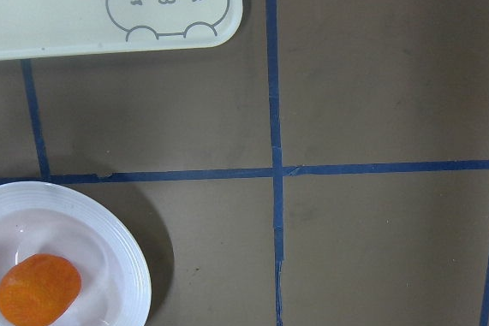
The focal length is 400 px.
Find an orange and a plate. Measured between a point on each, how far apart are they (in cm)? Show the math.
Orange: pixel (39, 287), depth ≈ 38.2 cm
Plate: pixel (41, 218), depth ≈ 41.3 cm
Gap across the image ≈ 6.7 cm
Depth gap = 41.3 - 38.2 = 3.1 cm
Total distance = √(gap across the image² + depth gap²) = √(6.7² + 3.1²) = 7.4 cm
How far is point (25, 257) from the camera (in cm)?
43.8
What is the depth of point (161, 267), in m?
0.447
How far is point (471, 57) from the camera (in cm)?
38.2
